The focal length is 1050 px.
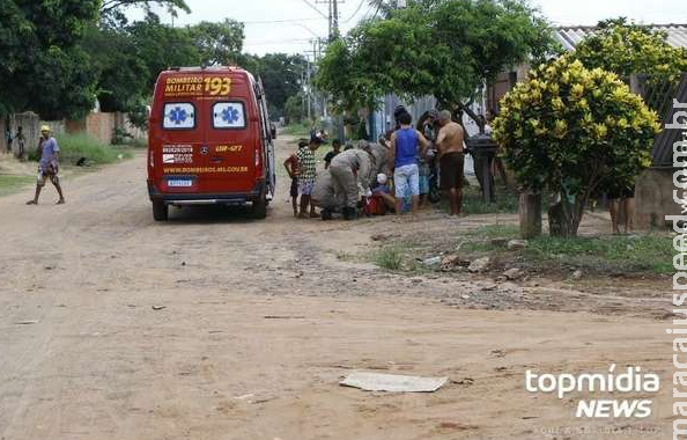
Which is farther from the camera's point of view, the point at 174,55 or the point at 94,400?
the point at 174,55

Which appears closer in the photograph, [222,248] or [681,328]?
[681,328]

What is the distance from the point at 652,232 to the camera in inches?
518

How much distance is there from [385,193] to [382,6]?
25.9ft

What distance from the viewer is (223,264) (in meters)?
12.5

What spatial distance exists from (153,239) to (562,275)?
7.26 meters

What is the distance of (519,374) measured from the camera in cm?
643

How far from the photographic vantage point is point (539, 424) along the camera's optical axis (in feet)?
17.8

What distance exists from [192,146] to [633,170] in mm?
8399

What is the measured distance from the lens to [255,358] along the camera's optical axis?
7173mm

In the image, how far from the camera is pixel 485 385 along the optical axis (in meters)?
6.27

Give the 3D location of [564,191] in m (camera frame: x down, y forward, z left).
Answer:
(-0.31, 11.64, -2.45)

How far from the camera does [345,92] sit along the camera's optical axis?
18.4 meters

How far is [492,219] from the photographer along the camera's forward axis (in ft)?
51.5

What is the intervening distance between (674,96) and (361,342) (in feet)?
25.1

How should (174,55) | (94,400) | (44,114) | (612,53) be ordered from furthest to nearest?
(174,55), (44,114), (612,53), (94,400)

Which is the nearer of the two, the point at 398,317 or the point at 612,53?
the point at 398,317

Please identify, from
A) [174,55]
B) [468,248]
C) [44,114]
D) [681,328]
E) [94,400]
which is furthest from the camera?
[174,55]

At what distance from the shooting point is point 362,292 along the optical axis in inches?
398

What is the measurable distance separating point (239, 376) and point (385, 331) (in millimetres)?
1628

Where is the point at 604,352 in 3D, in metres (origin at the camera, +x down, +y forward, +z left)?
(0.87, 6.87, -1.70)

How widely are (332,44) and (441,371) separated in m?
12.3

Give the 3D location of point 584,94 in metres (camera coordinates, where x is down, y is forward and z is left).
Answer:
(-1.33, 11.15, -2.56)
